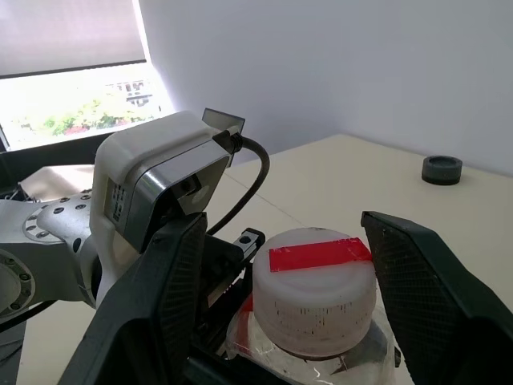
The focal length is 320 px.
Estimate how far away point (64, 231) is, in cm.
18.1
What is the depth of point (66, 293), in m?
0.194
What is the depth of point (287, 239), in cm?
10.9
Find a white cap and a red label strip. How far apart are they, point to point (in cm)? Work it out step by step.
White cap: pixel (314, 310), depth ≈ 8.5 cm
Red label strip: pixel (346, 250), depth ≈ 9.6 cm
Gap across the image ≈ 1.9 cm
Depth gap = 9.6 - 8.5 = 1.1 cm
Distance = √(gap across the image² + depth gap²) = √(1.9² + 1.1²) = 2.2 cm
